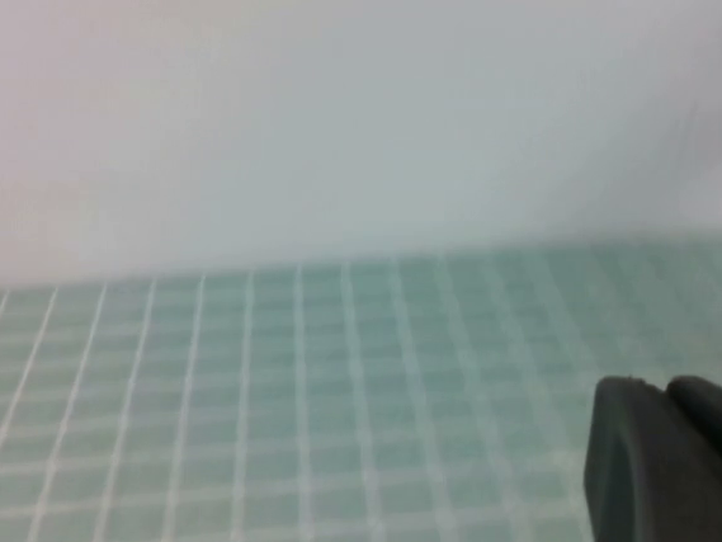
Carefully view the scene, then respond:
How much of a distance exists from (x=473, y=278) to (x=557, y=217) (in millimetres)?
90

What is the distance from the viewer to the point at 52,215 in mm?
634

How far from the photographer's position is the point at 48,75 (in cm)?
55.9

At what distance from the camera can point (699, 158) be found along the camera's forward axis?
0.643 m

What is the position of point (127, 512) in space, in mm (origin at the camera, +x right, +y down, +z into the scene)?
(-155, 161, 513)

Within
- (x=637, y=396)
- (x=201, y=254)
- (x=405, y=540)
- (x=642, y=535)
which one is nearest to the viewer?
(x=642, y=535)

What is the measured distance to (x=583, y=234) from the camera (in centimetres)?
68.7

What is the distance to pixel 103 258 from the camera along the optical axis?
2.180ft

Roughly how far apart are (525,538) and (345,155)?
1.041 feet

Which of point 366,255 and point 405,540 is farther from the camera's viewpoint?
point 366,255

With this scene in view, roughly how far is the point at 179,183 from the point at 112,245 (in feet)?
0.289

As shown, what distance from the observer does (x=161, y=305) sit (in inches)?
26.77

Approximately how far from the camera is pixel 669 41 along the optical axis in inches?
22.81

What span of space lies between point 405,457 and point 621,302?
0.765 ft

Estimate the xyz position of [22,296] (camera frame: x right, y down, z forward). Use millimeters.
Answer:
(-312, 23, 711)

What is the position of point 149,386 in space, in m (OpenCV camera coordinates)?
(-0.167, 0.091, 0.604)

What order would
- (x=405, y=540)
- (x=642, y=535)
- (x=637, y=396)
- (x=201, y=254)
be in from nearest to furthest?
(x=642, y=535)
(x=637, y=396)
(x=405, y=540)
(x=201, y=254)

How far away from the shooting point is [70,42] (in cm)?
54.2

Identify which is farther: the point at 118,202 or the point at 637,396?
the point at 118,202

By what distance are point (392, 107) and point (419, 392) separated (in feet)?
0.725

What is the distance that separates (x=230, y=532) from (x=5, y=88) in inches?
14.00

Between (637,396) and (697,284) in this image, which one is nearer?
(637,396)

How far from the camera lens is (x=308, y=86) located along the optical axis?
0.580 metres
